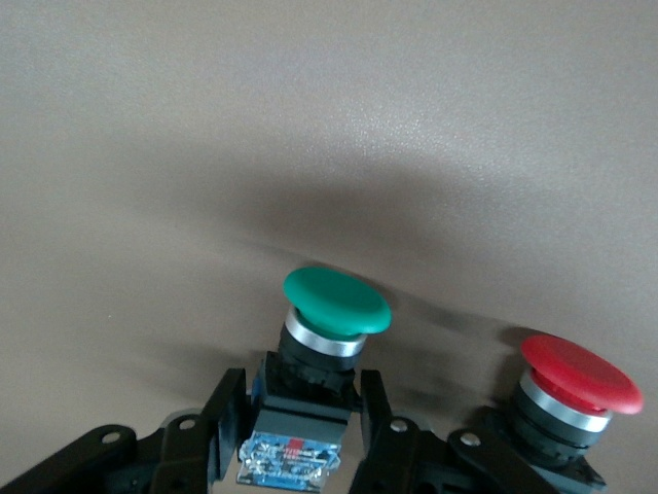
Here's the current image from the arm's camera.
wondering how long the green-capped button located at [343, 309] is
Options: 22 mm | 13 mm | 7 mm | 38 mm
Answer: 38 mm
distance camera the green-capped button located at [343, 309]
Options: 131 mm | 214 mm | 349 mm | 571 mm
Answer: 131 mm
